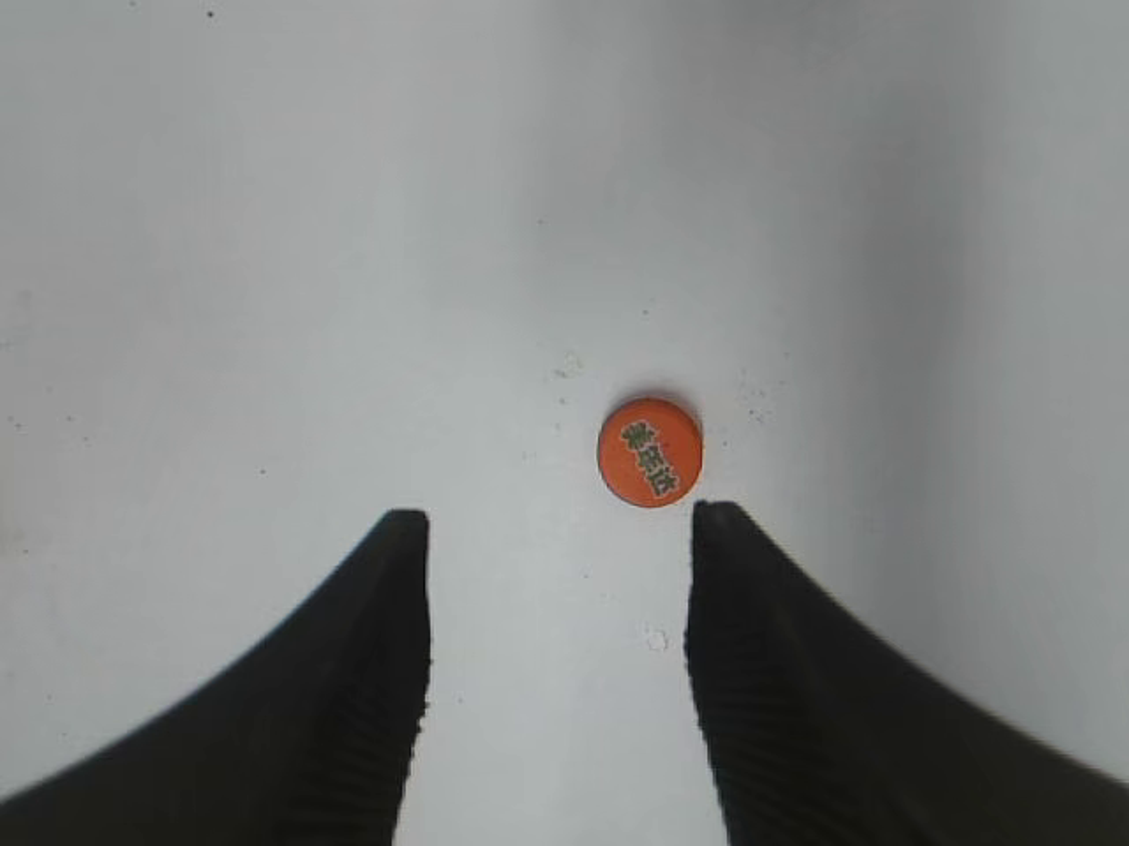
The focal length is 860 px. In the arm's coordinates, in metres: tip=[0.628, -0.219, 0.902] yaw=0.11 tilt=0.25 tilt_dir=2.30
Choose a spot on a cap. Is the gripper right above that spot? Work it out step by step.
Cap: at (651, 452)
Where the gripper would land: (619, 391)
Gap right in the image ≈ 0.009 m
Gap up in the image ≈ -0.016 m
Image right, in the arm's axes = (cos(yaw), sin(yaw)) = (cos(0.11), sin(0.11)) = (0.994, 0.110)
Image up, in the arm's axes = (-sin(yaw), cos(yaw)) = (-0.110, 0.994)
Move = gap right × image right + gap up × image up = 0.009 × (0.994, 0.110) + (-0.016) × (-0.110, 0.994) = (0.011, -0.015) m
Target = tip + move = (0.628, -0.219) + (0.011, -0.015) = (0.639, -0.234) m
Length of the move = √(0.011² + (-0.015)²) = 0.019 m
Lined up (within 0.02 m)? 0.019 < 0.02, so yes
